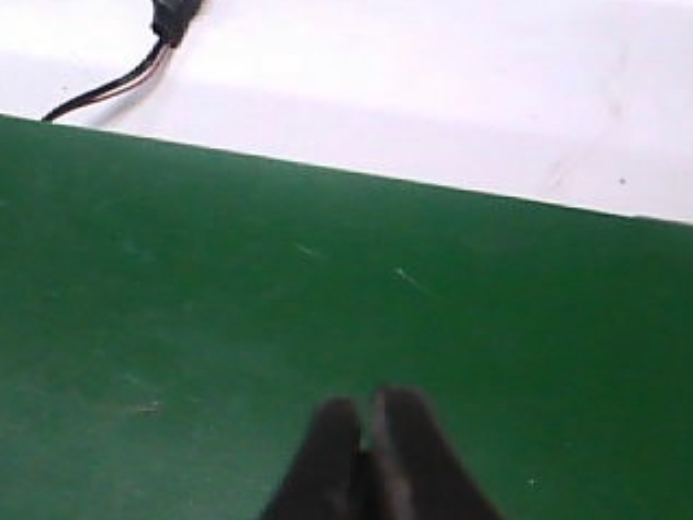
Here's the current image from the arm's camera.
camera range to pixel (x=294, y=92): 0.437 m
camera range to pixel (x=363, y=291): 0.317 m
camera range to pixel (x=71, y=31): 0.461 m
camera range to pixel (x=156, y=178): 0.341 m
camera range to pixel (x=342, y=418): 0.107 m
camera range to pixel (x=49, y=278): 0.328 m
